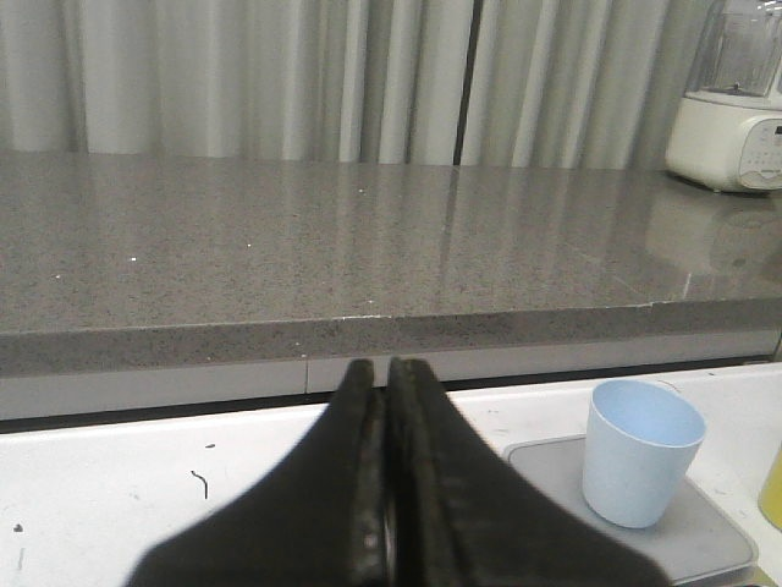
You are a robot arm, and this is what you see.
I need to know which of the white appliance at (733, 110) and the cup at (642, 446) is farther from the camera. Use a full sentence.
Ranking the white appliance at (733, 110) and the cup at (642, 446) by depth, the farther comes out as the white appliance.

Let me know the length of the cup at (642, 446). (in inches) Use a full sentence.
The actual length of the cup at (642, 446) is close to 4.0in.

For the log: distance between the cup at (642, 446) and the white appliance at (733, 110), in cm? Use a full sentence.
A straight line from the cup at (642, 446) to the white appliance at (733, 110) would be 95.1cm long.

